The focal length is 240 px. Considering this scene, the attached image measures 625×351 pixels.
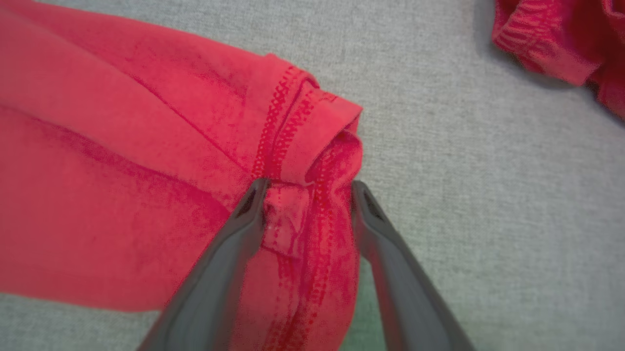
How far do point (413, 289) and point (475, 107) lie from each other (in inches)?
3.78

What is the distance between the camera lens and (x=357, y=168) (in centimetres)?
10.0

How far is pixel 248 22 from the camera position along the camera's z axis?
0.12 meters

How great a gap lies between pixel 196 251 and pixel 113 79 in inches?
3.20

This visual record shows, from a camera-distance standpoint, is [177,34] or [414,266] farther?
[177,34]

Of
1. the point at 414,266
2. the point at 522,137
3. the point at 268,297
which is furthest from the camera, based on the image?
the point at 522,137

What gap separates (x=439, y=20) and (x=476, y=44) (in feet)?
0.08

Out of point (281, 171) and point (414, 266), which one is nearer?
point (414, 266)

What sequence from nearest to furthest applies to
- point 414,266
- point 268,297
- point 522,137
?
point 414,266 < point 268,297 < point 522,137

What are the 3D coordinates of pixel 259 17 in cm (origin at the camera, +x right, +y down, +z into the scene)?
(-2.6, -7.9, 11.8)

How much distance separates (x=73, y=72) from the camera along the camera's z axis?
9.7cm

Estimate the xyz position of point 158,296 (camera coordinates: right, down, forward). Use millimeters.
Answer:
(-59, 47, 90)

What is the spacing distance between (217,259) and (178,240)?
0.04 meters

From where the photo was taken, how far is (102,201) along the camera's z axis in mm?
96

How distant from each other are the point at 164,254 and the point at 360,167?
8.6cm

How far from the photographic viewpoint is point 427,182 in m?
0.10

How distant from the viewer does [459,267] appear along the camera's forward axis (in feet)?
0.32

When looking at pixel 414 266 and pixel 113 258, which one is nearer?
pixel 414 266

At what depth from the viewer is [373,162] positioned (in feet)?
0.34

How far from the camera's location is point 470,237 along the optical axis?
99mm

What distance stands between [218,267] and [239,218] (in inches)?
0.70

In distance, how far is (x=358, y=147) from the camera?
0.10m

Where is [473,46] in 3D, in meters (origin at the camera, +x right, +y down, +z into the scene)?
(0.085, -0.067, 0.122)
